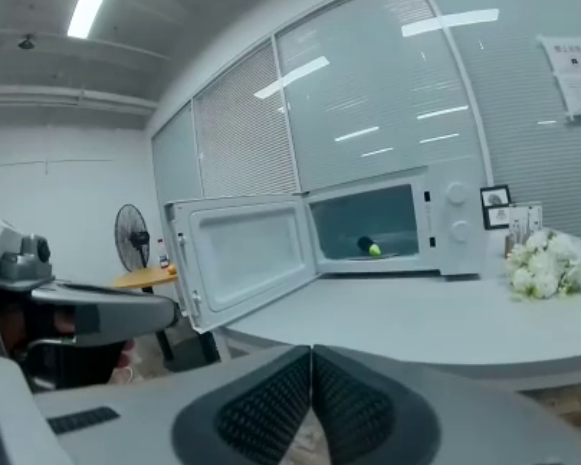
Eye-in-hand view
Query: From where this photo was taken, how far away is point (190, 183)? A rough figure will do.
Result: 2.2m
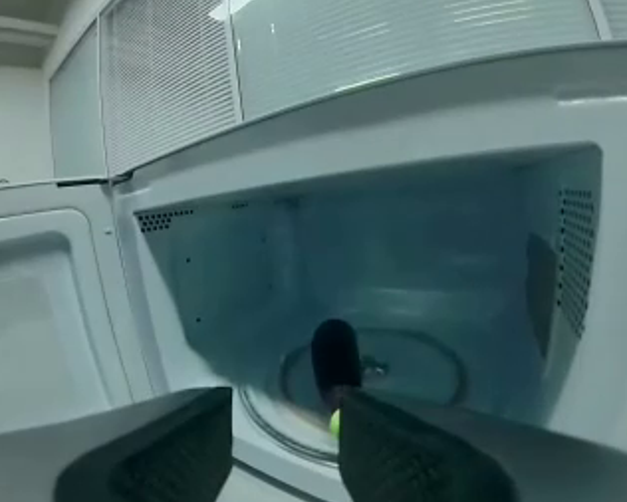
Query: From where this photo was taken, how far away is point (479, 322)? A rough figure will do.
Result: 0.3m
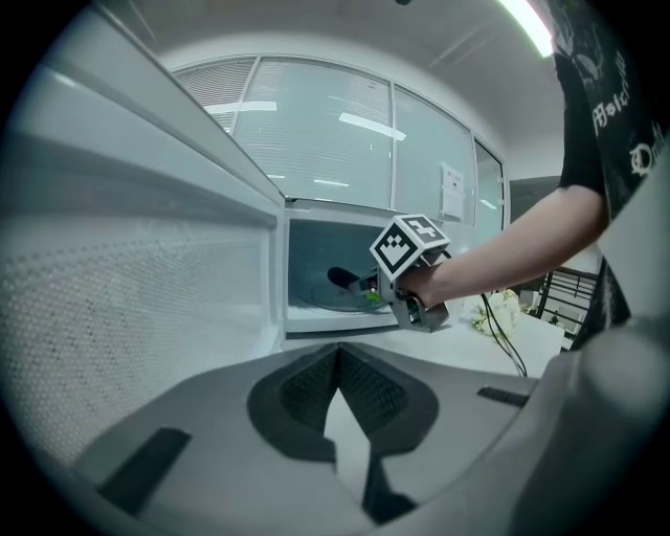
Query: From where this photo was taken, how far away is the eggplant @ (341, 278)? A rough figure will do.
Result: 0.4m
